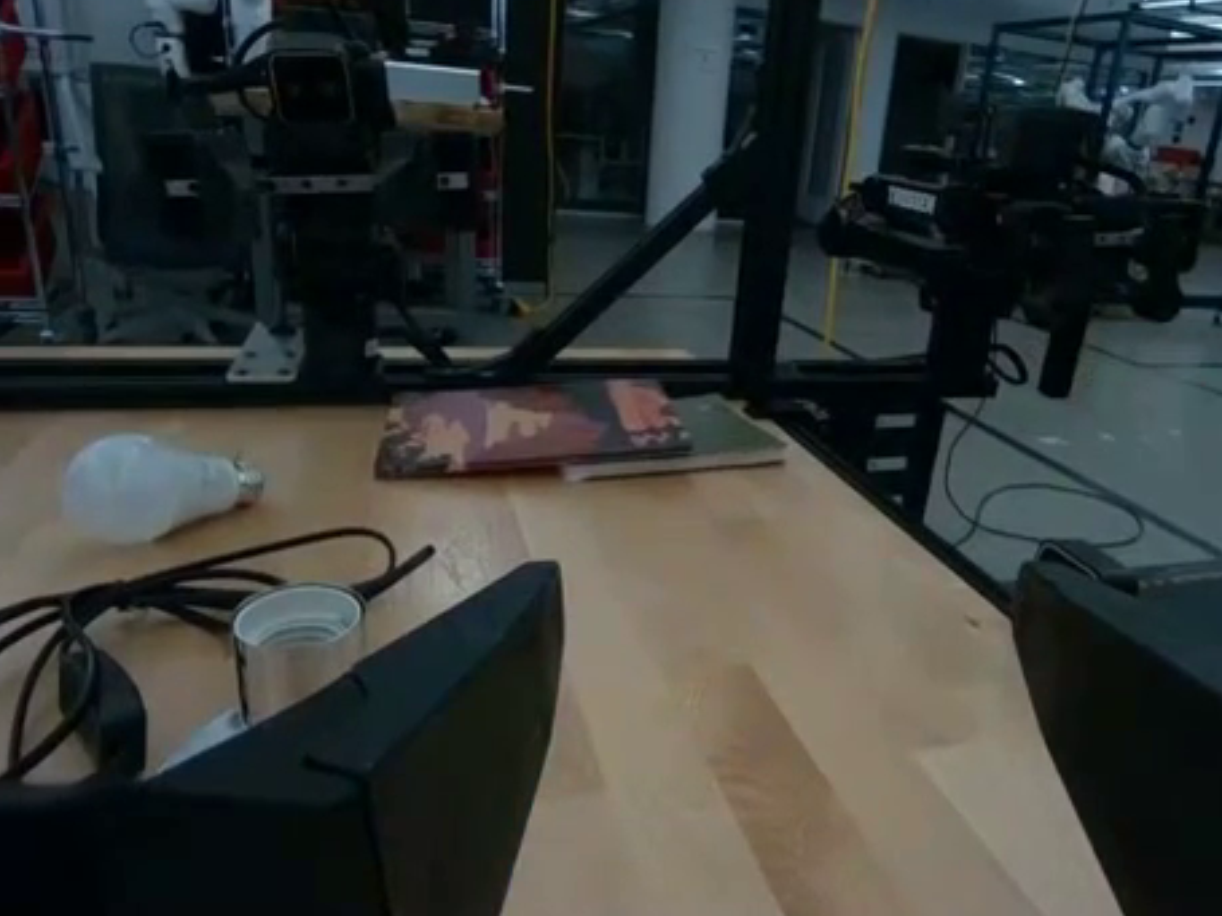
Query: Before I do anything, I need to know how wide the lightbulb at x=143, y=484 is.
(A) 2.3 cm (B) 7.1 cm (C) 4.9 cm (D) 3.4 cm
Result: C
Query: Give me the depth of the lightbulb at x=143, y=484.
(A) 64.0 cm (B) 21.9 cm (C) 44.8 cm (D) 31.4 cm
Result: C
